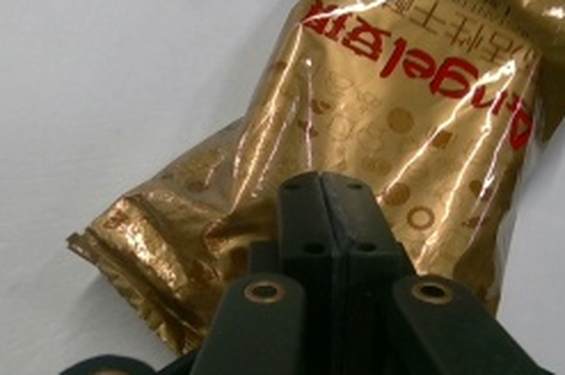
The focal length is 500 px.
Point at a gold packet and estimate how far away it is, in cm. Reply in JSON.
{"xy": [438, 51], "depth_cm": 12.6}
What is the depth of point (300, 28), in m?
0.122
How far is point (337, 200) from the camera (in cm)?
9.6
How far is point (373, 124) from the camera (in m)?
0.115
